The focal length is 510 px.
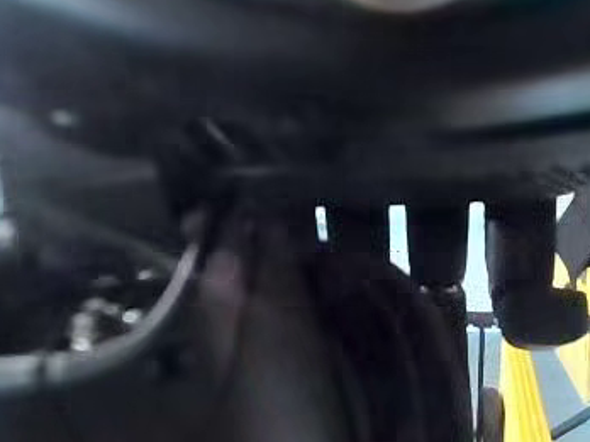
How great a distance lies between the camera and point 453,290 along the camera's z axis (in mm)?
121

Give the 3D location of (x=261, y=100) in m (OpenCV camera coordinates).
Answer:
(-0.003, -0.012, 0.056)

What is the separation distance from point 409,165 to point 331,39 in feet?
0.06

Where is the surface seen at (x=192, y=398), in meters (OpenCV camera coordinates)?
(-0.011, 0.019, 0.054)

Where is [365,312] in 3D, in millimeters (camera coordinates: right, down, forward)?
(12, 16, 86)

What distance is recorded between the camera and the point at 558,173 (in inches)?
2.58

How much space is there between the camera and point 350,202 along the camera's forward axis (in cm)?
6.9

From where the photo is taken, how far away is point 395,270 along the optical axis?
0.09 meters

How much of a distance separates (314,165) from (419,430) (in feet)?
0.16

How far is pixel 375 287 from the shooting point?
0.09 metres

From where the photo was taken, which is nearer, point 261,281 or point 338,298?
point 261,281

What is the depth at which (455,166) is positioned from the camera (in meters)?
0.06

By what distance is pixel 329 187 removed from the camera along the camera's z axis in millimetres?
66

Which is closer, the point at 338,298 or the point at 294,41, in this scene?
the point at 294,41

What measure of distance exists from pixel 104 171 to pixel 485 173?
45mm

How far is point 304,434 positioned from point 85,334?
27 mm

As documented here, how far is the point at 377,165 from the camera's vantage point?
0.06m

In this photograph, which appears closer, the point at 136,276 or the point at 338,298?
the point at 136,276

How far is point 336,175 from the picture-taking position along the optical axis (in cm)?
6.4

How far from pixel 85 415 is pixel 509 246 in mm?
96

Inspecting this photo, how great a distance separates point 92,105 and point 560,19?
4.8 centimetres
